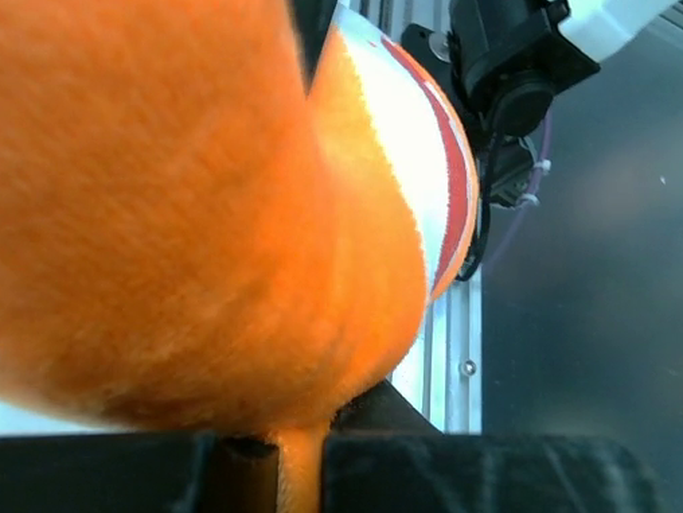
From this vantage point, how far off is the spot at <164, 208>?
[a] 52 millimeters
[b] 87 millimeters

[a]

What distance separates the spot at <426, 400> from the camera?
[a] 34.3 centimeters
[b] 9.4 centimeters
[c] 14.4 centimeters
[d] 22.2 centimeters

[a]

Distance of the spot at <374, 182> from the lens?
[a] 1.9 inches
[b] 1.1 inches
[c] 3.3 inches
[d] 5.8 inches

[c]

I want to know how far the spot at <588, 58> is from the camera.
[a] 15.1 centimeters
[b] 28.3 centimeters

[b]

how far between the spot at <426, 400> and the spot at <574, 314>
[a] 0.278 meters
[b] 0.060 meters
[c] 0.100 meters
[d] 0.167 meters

[d]

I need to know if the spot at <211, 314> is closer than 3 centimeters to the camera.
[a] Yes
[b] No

[b]

